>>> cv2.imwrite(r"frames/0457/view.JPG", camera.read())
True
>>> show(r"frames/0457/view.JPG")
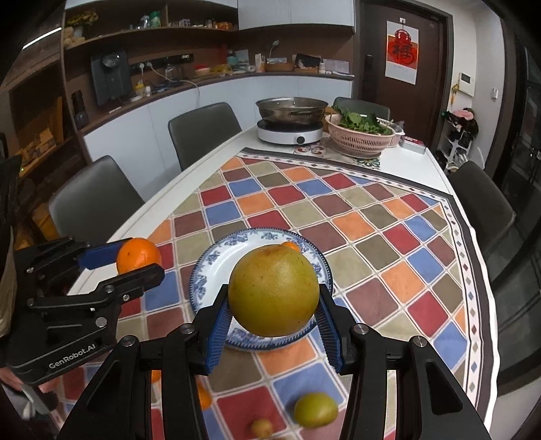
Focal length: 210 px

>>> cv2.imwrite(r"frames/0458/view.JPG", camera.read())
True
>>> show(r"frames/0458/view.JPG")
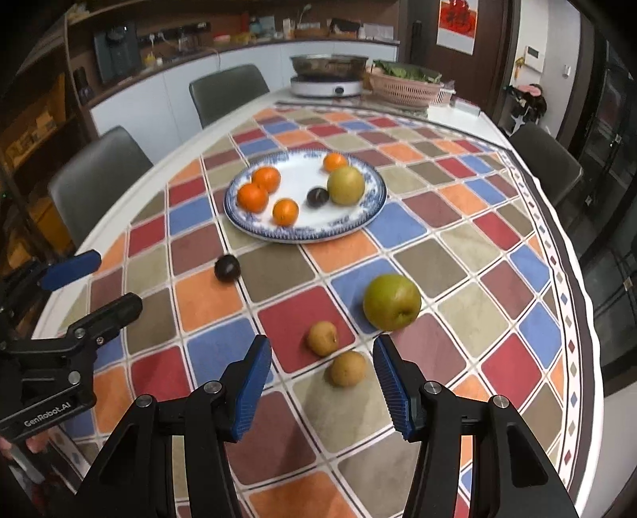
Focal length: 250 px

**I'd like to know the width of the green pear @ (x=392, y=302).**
4.7 cm.

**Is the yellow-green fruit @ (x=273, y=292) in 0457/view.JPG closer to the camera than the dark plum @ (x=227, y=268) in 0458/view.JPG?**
Yes.

